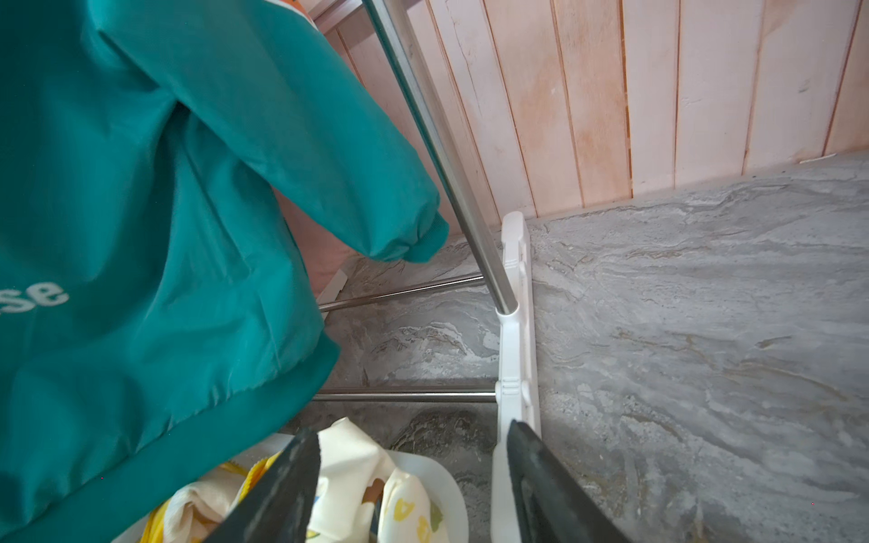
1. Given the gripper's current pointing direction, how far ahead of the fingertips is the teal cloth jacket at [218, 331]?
4.4 inches
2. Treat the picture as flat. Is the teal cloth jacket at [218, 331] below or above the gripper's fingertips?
Above
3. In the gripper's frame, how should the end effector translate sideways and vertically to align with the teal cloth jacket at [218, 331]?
Left 5.6 inches, down 1.9 inches
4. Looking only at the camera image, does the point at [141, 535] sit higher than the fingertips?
No
